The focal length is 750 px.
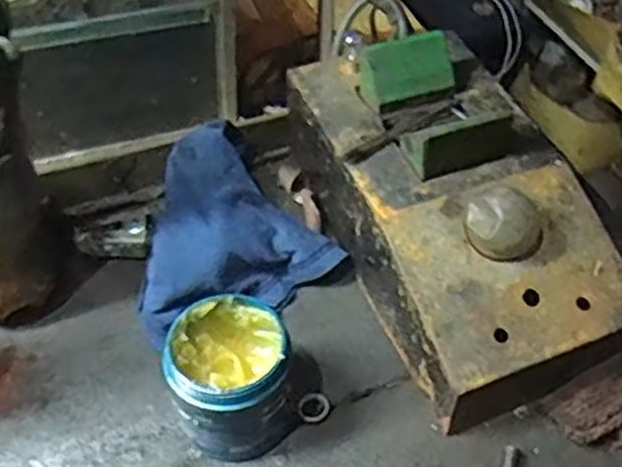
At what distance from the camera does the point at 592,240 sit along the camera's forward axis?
24.32 inches

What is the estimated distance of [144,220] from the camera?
0.709m

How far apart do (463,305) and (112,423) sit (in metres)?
0.296

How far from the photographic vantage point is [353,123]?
2.183ft

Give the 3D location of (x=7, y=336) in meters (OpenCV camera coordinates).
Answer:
(-0.261, 0.088, 0.658)

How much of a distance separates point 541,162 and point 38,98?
0.466 m

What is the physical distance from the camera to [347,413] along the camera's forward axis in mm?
619

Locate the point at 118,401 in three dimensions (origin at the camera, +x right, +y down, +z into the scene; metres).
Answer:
(-0.158, 0.138, 0.625)

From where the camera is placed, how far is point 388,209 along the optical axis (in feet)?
1.979

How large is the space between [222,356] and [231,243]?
0.108 m

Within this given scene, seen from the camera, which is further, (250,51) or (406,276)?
(250,51)

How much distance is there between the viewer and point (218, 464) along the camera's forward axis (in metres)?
0.587

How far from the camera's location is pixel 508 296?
58.5cm

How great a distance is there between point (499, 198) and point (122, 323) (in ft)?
1.133

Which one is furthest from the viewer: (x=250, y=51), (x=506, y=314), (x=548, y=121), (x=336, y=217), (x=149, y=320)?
(x=548, y=121)

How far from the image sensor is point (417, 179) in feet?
2.037

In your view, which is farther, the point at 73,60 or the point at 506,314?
the point at 73,60

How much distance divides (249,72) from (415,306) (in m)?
0.428

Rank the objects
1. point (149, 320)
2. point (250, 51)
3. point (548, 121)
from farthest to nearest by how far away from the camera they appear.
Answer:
1. point (548, 121)
2. point (250, 51)
3. point (149, 320)

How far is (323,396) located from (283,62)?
428 millimetres

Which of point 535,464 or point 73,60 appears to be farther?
point 73,60

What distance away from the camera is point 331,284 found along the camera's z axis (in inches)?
27.28

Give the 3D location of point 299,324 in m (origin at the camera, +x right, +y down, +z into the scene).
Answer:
(-0.010, 0.081, 0.665)
